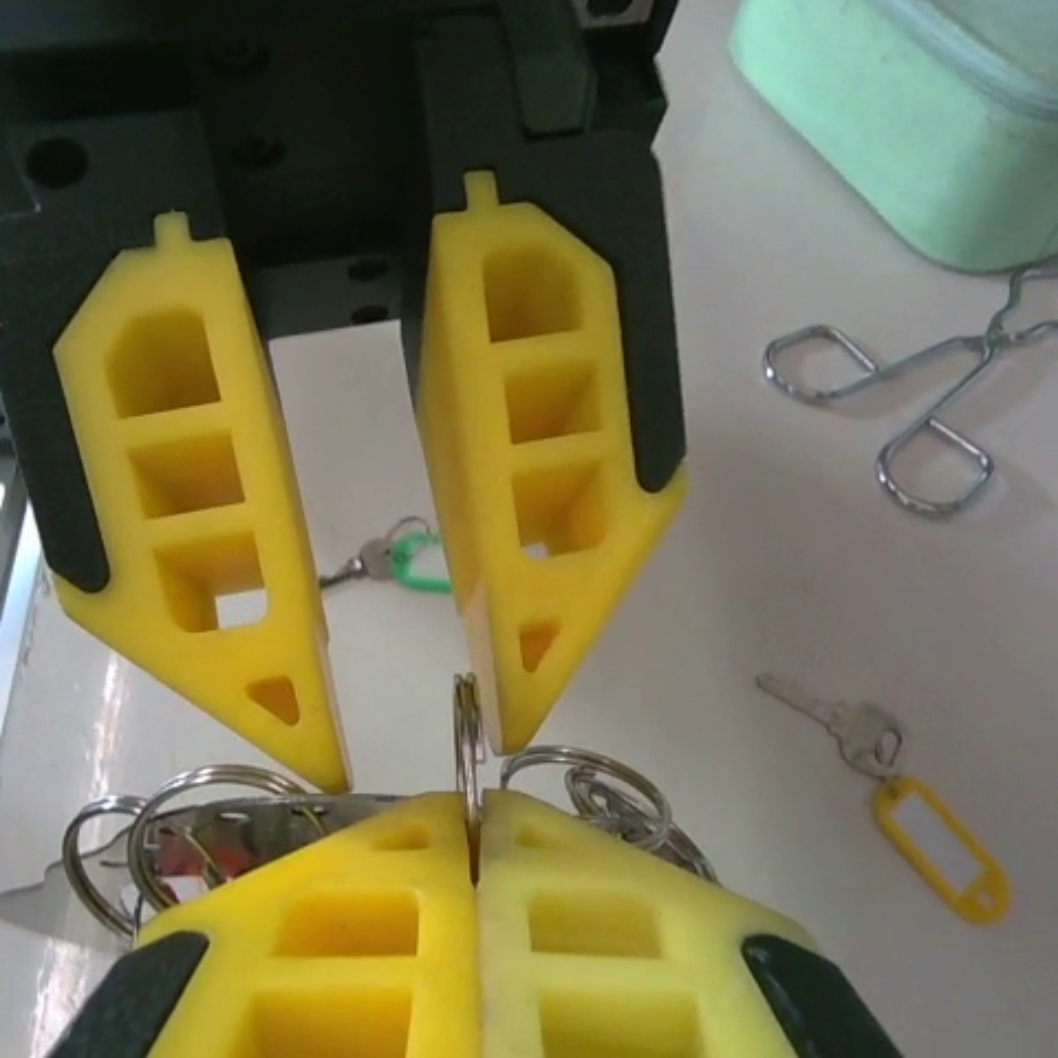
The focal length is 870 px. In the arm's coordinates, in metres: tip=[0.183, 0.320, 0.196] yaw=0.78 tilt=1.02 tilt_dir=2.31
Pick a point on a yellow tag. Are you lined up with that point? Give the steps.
Yellow tag: at (931, 836)
Spot straight below the gripper: (426, 976)
Offset right in the image ~ 0.161 m
Offset up in the image ~ 0.042 m
Image right, in the arm's axes = (cos(yaw), sin(yaw)) = (cos(0.78), sin(0.78)) = (0.711, 0.703)
Image up, in the arm's axes = (-sin(yaw), cos(yaw)) = (-0.703, 0.711)
Move = offset right * image right + offset up * image up = 0.161 * (0.711, 0.703) + 0.042 * (-0.703, 0.711) = (0.085, 0.143) m
Target = tip + move = (0.183, 0.320) + (0.085, 0.143) = (0.268, 0.463) m
Distance to move = sqrt(0.085**2 + 0.143**2) = 0.166 m
Lined up (within 0.02 m)? 0.166 >= 0.02, so no
